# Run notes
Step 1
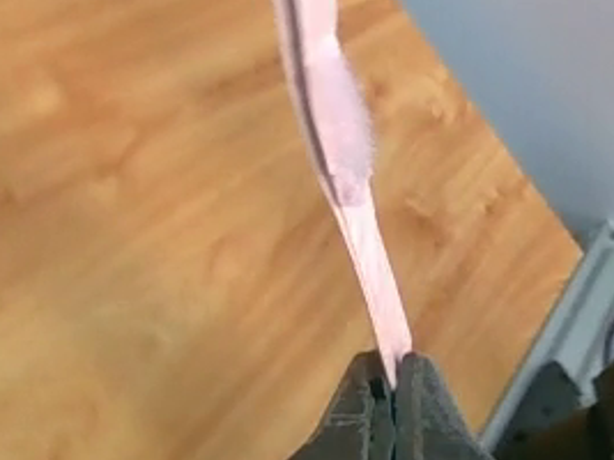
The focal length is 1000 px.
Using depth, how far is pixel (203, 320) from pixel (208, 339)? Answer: Around 9 mm.
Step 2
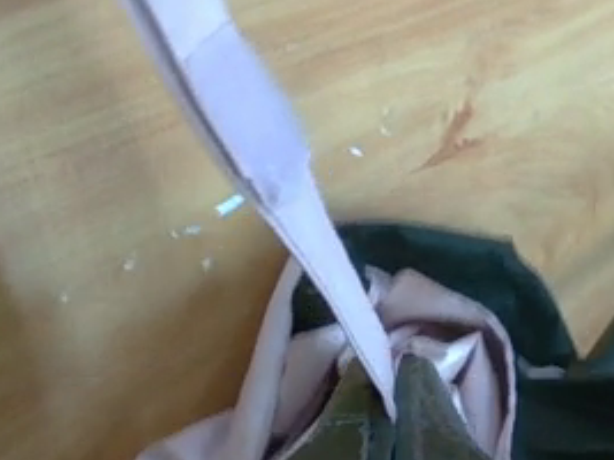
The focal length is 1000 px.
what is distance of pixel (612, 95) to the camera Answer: Around 307 mm.
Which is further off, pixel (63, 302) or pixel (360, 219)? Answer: Pixel (360, 219).
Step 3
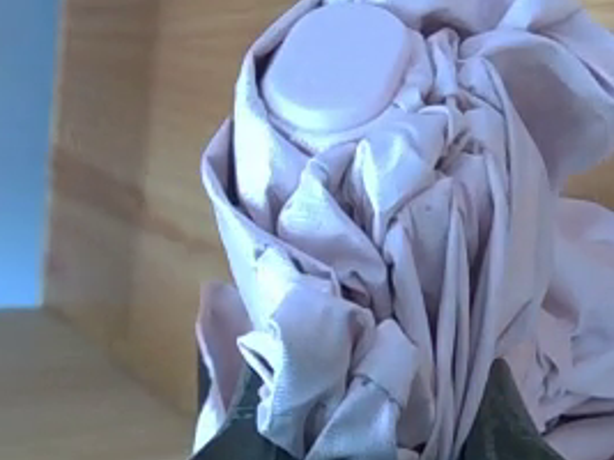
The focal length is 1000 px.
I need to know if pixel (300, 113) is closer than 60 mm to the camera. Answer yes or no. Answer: No.
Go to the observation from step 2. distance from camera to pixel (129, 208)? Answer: Around 190 mm.
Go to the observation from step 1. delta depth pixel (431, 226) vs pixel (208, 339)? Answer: Around 171 mm.
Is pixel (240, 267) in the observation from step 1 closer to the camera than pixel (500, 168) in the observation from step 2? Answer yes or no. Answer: No.
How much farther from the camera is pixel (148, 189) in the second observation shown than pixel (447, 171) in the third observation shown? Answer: 74 mm.
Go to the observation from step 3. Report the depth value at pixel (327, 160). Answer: Around 118 mm.
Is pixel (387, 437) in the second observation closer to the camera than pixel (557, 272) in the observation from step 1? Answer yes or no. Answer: Yes.
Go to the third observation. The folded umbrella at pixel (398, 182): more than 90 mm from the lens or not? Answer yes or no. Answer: Yes.
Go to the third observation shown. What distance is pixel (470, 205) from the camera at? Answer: Around 117 mm.
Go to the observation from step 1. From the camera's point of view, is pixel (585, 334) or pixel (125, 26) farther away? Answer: Pixel (585, 334).
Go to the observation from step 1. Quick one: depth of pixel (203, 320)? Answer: Around 497 mm.
